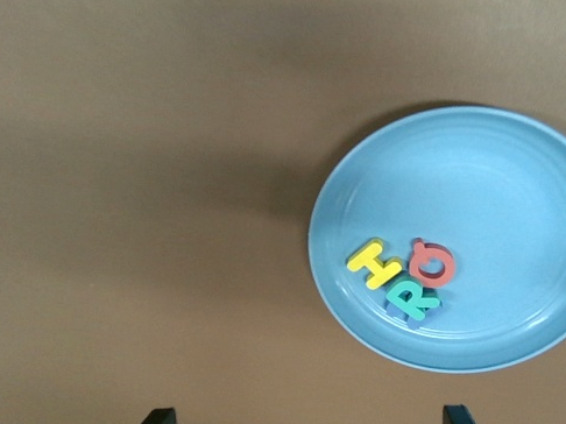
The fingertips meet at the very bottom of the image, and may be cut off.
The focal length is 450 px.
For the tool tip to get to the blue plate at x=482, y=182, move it ten centimetres to the right, nine centimetres up and fourteen centimetres forward.
